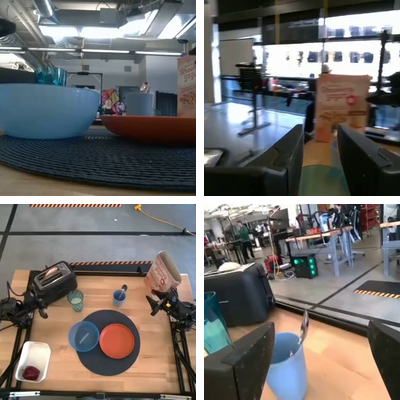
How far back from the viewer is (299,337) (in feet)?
0.864

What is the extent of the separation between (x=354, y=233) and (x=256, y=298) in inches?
163.21

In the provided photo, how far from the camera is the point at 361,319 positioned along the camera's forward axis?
1927mm

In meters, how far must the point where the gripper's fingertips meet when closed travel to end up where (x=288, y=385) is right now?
0.191

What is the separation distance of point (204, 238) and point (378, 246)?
15.494ft

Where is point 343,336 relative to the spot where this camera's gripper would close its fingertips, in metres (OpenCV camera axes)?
(0.088, 0.064, 0.310)

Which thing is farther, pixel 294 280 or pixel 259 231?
pixel 259 231

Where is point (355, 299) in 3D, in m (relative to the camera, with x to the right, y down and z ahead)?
(0.731, -0.042, 2.405)

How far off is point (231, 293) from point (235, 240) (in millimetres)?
4868

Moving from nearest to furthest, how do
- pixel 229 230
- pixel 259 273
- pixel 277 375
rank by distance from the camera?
pixel 277 375, pixel 259 273, pixel 229 230

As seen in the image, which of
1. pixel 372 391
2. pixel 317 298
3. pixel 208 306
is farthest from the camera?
pixel 317 298

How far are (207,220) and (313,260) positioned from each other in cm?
322.3

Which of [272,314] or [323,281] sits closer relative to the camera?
[272,314]

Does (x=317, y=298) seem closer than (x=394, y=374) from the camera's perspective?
No

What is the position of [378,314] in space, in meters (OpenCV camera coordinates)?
(0.846, 0.136, 1.963)

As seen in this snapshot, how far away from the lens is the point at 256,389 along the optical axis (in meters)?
0.076

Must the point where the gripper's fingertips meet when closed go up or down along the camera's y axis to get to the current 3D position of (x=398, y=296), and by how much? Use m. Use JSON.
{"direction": "up", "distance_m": 0.090}

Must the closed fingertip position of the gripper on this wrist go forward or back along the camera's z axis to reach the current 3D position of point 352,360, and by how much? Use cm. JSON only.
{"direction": "forward", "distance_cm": 23.9}

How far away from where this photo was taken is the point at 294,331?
0.487 m

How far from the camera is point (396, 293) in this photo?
229.3 centimetres

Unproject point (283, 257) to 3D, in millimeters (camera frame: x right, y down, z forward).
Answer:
(-480, -1138, 4520)

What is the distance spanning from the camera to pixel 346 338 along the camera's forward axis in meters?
0.411

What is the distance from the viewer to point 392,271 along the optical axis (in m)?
3.015

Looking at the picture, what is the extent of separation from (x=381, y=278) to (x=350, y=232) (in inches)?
64.07

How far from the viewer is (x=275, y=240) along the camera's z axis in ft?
13.915

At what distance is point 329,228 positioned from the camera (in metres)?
3.299

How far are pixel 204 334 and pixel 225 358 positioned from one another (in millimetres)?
407
